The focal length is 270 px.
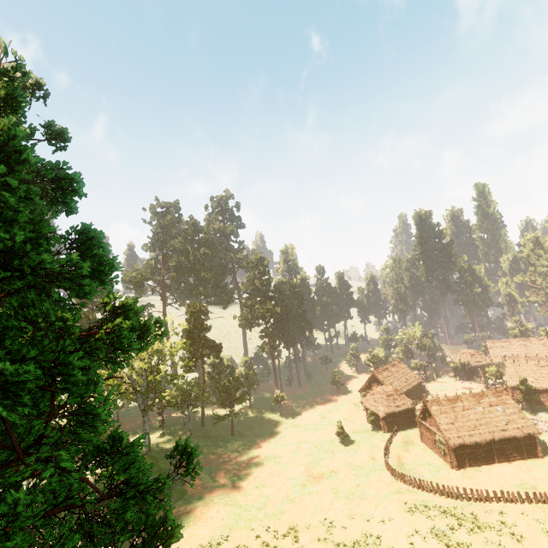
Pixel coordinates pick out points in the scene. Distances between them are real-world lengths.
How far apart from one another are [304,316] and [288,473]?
41.3 meters

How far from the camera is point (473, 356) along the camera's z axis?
229ft

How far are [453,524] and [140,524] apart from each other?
31.6m

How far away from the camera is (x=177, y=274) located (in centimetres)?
7050

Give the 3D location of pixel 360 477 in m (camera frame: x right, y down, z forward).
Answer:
(11.25, 26.58, 35.81)

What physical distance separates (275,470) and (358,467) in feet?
39.2

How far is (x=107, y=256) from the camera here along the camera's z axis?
8.38 metres

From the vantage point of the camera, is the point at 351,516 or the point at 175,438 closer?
the point at 351,516

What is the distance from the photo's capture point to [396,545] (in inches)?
979

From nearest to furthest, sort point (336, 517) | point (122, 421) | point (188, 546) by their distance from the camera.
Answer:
point (188, 546), point (336, 517), point (122, 421)

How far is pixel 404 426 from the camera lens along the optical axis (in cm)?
4825

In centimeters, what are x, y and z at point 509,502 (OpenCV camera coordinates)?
(2258, 2193, 2633)

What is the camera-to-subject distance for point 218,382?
168 feet

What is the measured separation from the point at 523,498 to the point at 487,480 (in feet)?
31.0

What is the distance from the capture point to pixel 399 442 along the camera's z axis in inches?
1714

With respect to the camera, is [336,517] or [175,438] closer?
[336,517]

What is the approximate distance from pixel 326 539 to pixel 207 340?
111ft

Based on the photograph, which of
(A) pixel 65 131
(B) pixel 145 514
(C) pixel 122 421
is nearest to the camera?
(B) pixel 145 514

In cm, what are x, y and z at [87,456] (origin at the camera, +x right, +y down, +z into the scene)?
(-794, 780, 1169)

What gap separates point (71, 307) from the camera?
743cm

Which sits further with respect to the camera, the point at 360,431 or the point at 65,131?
the point at 360,431

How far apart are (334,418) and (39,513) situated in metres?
57.2

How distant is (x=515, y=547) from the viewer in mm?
21797
